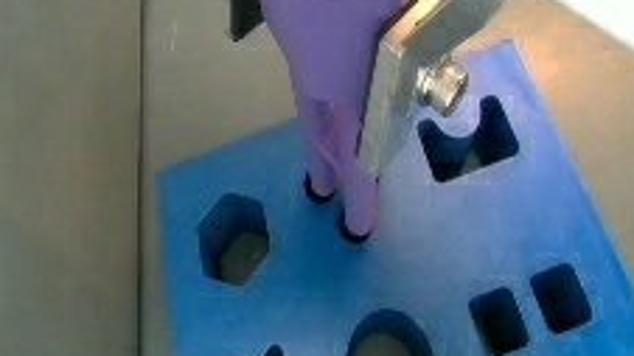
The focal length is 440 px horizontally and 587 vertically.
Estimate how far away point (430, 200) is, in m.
0.24
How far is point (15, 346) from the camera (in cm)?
23.4
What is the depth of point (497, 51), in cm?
26.8
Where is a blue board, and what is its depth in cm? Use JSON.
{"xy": [523, 320], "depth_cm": 21.4}
